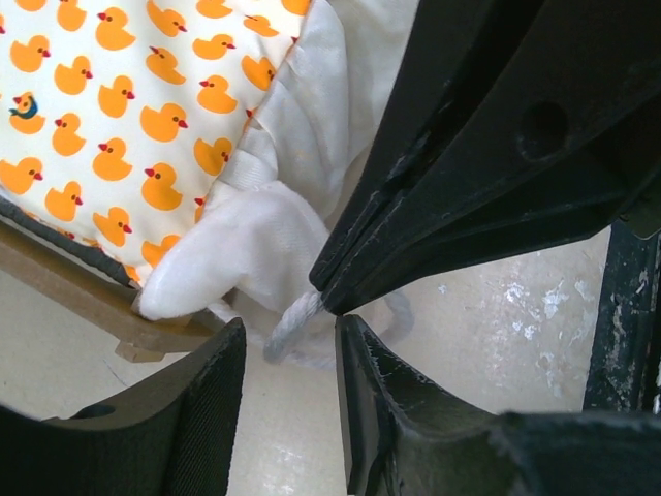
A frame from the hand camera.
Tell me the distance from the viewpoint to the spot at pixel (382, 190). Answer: ~10.1 centimetres
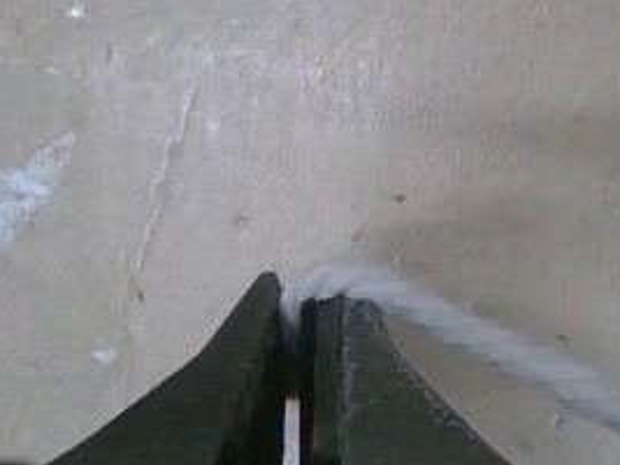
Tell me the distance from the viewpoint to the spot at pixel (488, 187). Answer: ~17.2 centimetres
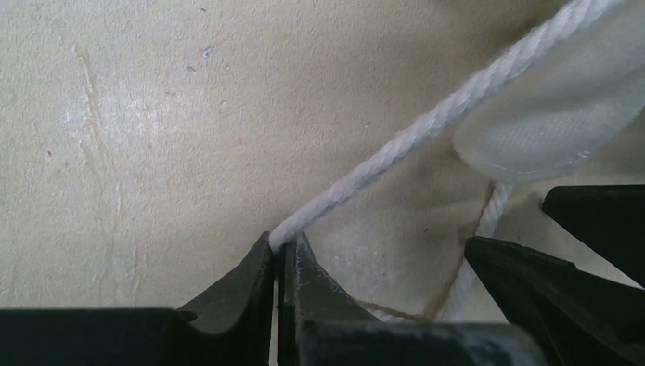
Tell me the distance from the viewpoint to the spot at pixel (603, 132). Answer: ~10.4 centimetres
